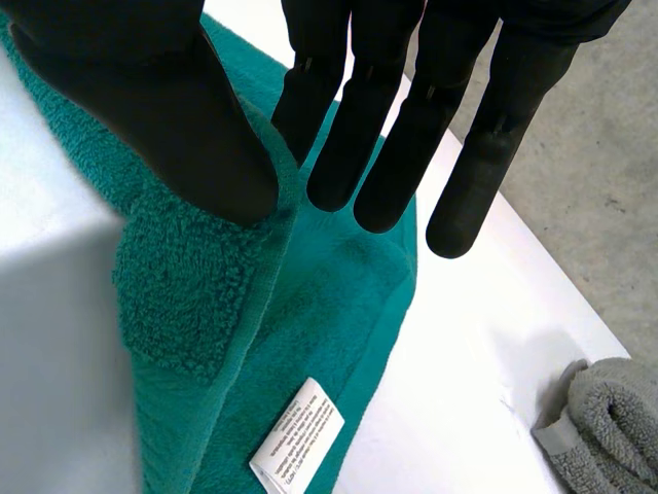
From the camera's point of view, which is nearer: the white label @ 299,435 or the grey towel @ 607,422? The white label
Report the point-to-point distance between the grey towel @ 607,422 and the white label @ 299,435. 22.6 centimeters
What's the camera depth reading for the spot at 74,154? 16.4 centimeters
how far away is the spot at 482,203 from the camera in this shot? 11.7 centimeters
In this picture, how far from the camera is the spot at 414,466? 21.0 centimeters
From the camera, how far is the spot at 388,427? 21.1 centimeters
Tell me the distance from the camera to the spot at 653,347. 58.2 centimeters
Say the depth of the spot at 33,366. 12.7 centimeters
